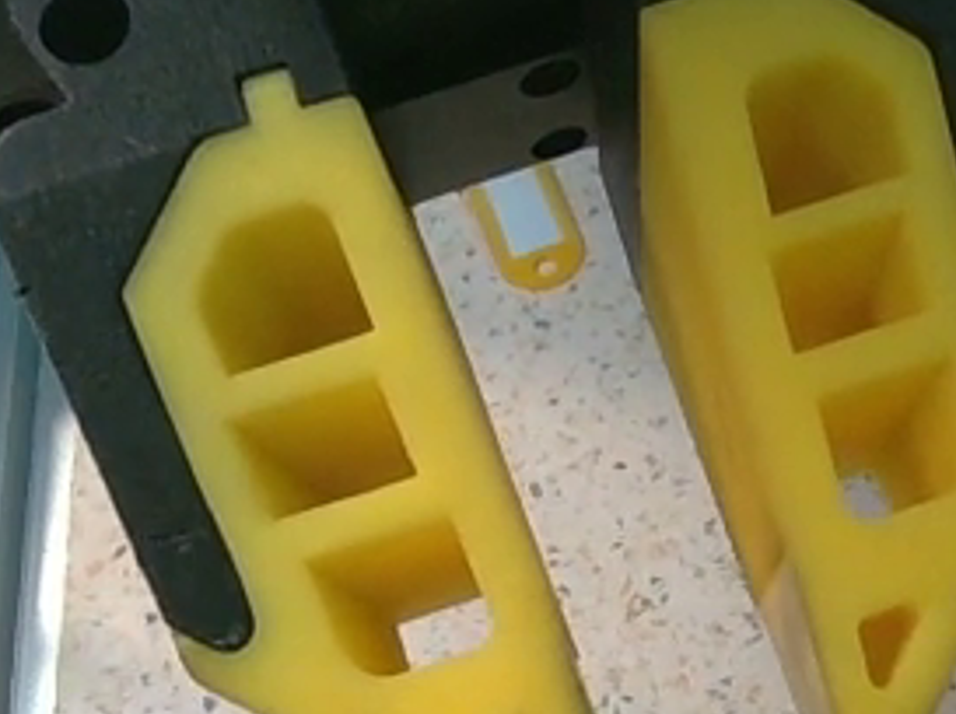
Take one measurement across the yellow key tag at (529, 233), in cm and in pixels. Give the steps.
Physical span ≈ 2.4 cm
Opposite edges: (488, 251), (571, 215)
Span in pixels = √((571 - 488)² + (251 - 215)²) = 90 px
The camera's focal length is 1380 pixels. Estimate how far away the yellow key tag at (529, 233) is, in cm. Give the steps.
Distance from the camera = focal length · physical span / span in pixels = 1380 · 2.4 / 90 = 36.8 cm
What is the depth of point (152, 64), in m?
0.10
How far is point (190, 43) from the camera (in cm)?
9.6
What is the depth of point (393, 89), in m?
0.13
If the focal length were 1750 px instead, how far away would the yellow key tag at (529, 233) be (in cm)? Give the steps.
Distance from the camera = focal length · physical span / span in pixels = 1750 · 2.4 / 90 = 46.7 cm
